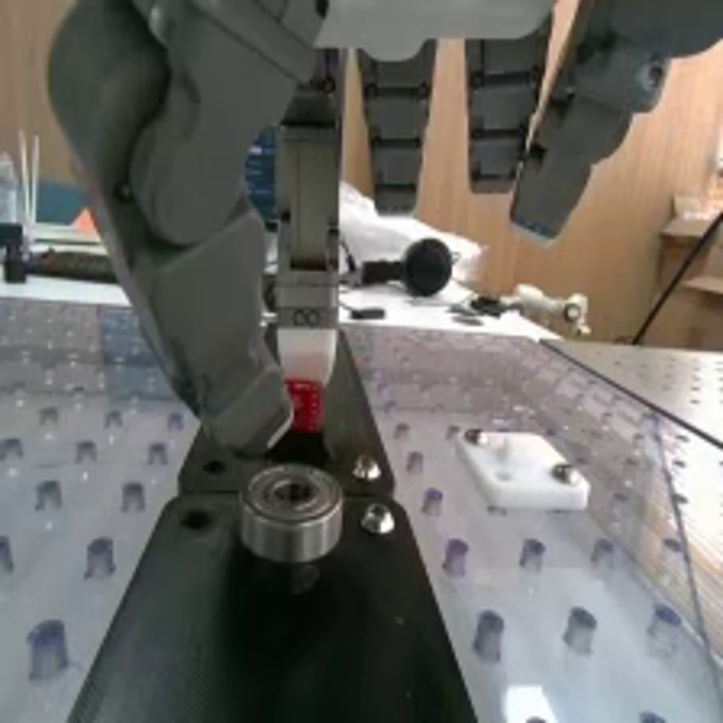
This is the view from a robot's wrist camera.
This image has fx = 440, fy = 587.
How far should the jaws open to grab the metal bearing near <292, 514>?
2.2 centimeters

The small red pcb board near <308, 408> vs the black strip near <275, 647>, which is nearer the lens?
The black strip

nearer the camera? the metal bearing near <292, 514> or the white block near <527, 472>
The metal bearing

